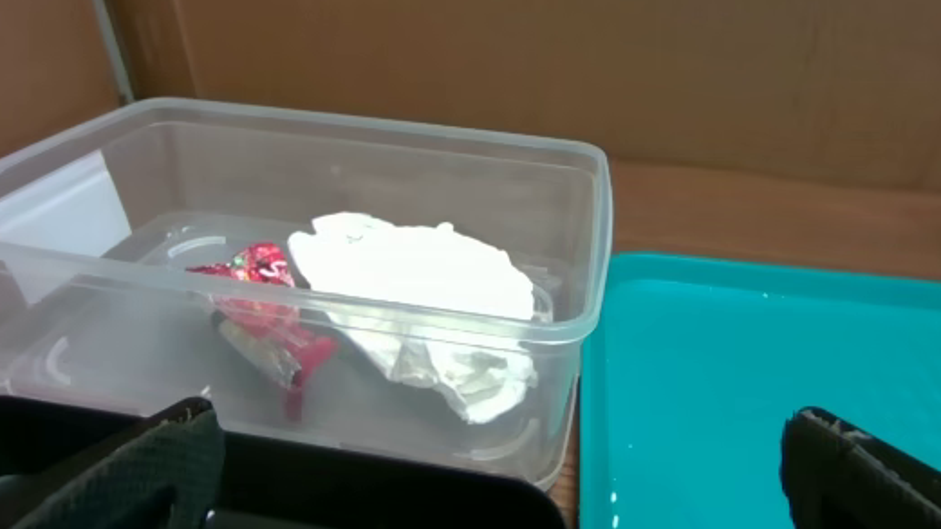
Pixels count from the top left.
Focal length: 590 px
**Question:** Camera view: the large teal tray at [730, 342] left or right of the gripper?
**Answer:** Should be right.

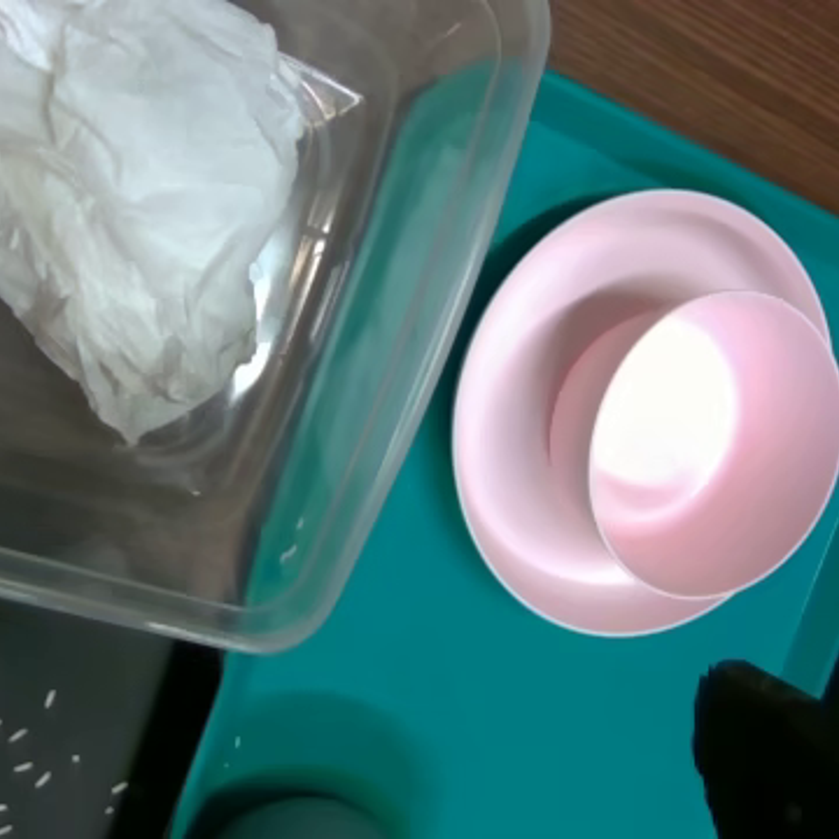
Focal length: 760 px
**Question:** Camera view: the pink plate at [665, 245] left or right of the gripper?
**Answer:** Should be right.

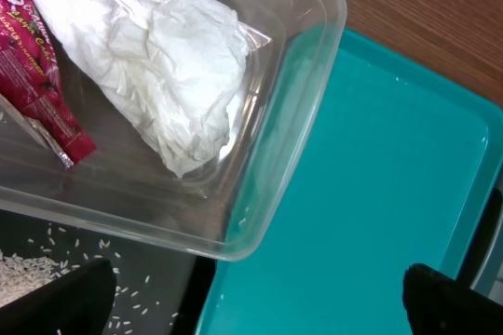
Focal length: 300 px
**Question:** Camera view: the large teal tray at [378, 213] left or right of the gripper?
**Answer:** Should be right.

